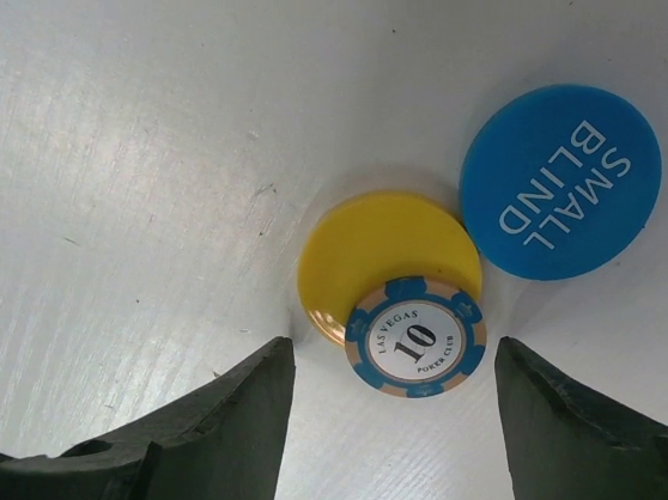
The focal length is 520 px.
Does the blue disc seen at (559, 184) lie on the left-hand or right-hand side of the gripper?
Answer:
Right.
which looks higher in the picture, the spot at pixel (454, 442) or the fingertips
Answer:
The fingertips.
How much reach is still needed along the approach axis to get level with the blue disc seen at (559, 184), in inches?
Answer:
0.7 in.
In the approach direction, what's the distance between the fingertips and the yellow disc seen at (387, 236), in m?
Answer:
0.013 m.
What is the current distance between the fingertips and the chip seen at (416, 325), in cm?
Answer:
1.2 cm.
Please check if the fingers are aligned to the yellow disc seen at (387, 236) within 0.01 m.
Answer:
No.
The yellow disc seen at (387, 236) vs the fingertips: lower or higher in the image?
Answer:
Higher.
